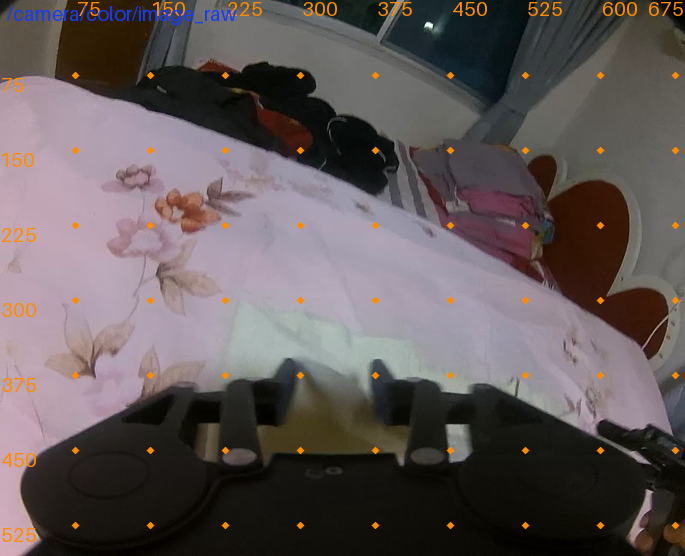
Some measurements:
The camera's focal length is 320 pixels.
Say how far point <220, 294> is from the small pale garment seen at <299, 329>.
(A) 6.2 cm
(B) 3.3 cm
A
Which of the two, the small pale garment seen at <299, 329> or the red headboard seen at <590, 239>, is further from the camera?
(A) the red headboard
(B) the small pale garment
A
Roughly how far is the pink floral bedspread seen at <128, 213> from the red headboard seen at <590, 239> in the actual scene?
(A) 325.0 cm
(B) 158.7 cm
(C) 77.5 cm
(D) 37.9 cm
B
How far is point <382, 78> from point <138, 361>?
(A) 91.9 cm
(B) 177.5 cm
B
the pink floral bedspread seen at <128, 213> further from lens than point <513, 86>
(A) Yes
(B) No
B
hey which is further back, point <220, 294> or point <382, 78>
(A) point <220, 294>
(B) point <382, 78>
B
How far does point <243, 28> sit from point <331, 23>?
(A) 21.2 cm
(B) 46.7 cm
B
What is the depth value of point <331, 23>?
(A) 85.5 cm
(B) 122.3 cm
B
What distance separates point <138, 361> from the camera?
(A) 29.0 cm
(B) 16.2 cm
B
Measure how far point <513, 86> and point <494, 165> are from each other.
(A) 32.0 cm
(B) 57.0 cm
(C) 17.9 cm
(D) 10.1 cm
B
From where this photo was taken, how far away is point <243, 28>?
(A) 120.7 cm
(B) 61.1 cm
A
